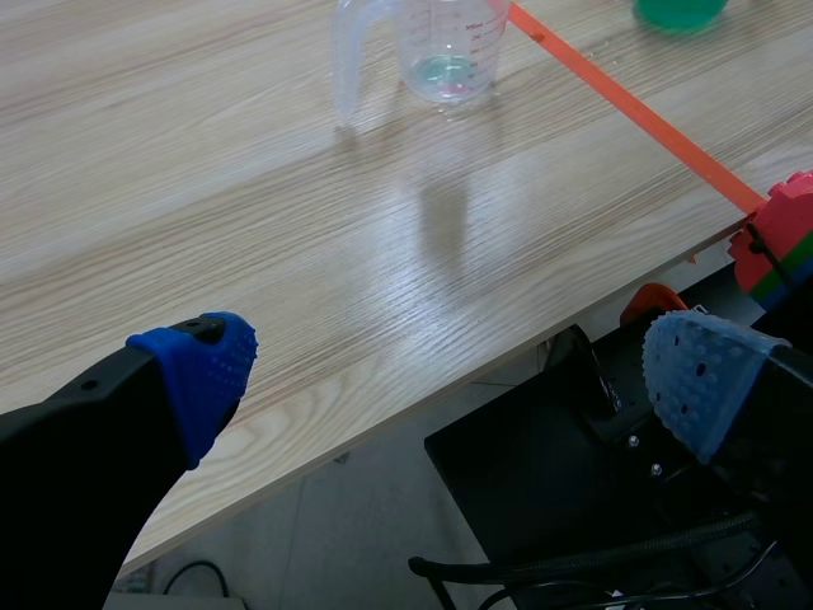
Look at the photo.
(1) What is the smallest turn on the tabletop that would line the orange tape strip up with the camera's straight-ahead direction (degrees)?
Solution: 26 deg
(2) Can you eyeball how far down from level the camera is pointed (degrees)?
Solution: 59 deg
